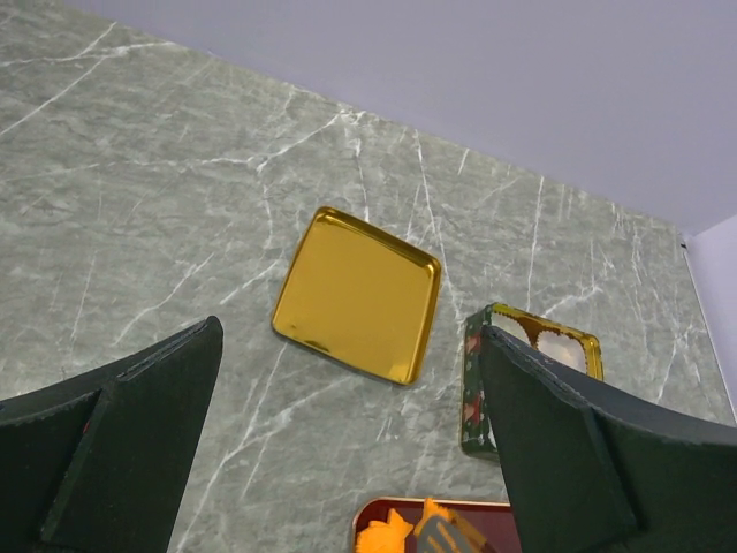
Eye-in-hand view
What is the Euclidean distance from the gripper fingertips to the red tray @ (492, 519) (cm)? roughly 42.6 centimetres
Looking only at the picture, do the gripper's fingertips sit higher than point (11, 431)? yes
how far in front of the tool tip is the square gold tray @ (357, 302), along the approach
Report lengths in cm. roughly 23.0 centimetres
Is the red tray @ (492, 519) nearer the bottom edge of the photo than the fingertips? yes
